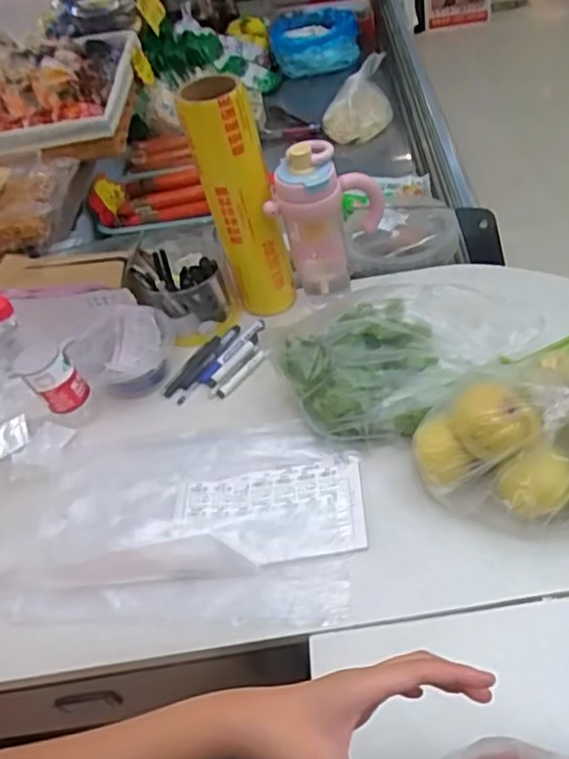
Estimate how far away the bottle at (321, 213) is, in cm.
98.8
